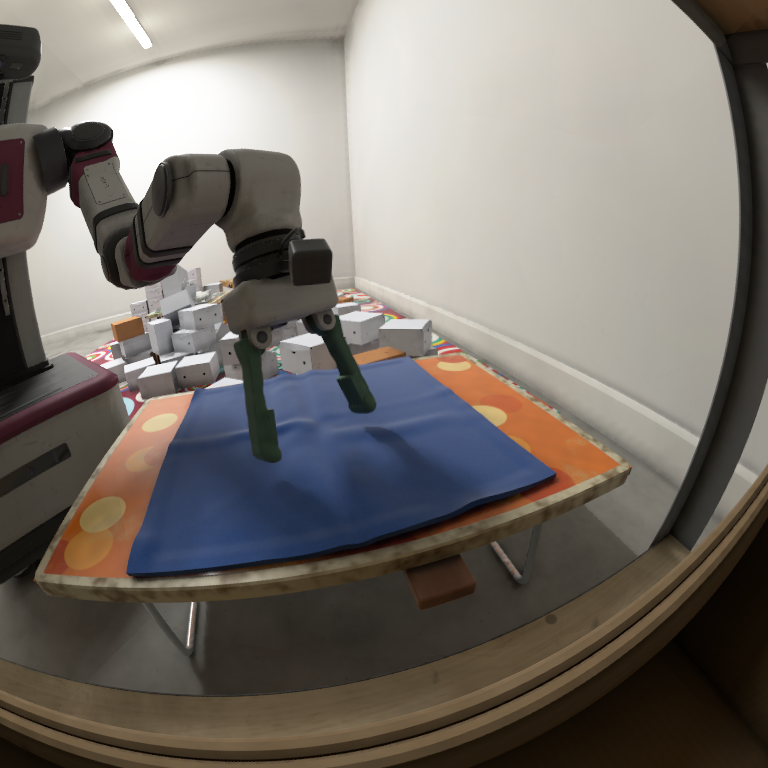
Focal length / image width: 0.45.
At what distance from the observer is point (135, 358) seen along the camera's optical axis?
1.13 meters

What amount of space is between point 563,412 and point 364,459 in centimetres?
61.7

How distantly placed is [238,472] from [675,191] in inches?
28.34

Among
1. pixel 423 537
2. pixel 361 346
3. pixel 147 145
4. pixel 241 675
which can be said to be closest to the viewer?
pixel 423 537

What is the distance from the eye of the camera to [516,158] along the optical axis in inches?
28.76

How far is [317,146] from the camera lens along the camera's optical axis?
8.099ft

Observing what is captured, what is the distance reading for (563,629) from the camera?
201mm

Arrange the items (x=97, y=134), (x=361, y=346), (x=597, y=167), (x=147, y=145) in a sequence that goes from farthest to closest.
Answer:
(x=147, y=145) > (x=361, y=346) > (x=597, y=167) > (x=97, y=134)

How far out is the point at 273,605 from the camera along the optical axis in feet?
1.10

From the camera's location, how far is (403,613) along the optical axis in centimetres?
32.9

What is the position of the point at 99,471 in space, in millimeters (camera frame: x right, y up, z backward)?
(-293, -90, -266)

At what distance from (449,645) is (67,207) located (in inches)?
152.96

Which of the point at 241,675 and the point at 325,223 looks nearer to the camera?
the point at 241,675

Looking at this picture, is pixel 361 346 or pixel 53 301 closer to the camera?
pixel 361 346

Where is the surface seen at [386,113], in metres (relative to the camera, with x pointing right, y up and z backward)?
(0.014, 1.509, -1.534)

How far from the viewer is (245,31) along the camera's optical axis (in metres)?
1.67

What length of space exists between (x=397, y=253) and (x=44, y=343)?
3500mm

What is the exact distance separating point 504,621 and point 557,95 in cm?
96.4

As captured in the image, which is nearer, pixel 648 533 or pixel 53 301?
pixel 648 533

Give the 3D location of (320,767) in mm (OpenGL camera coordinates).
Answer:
(-6, -38, -19)

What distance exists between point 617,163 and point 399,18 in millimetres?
1586

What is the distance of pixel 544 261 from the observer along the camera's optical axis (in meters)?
0.74

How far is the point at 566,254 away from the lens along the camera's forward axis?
0.67 m
